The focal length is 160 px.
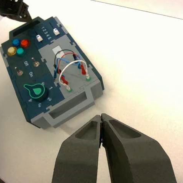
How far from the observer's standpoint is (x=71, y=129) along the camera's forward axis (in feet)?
1.509

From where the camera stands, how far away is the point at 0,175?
0.438 m

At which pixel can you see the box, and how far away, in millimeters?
(45, 110), 403 millimeters

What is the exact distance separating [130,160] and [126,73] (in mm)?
455

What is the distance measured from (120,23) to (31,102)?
16.97 inches

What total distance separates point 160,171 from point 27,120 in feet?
1.268

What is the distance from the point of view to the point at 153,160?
7.1 centimetres

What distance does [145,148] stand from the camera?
0.077 meters

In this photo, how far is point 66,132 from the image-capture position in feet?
1.505

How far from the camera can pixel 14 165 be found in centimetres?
44.3

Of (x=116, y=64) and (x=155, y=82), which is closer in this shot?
(x=155, y=82)

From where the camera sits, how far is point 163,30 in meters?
0.556

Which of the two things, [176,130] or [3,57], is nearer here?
[176,130]

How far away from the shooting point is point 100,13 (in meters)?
0.646

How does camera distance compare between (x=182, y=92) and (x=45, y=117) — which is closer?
(x=45, y=117)

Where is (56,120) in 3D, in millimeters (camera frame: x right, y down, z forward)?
(-84, 70, 389)

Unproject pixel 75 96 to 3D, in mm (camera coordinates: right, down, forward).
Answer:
(-40, 12, 408)

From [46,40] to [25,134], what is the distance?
294 mm
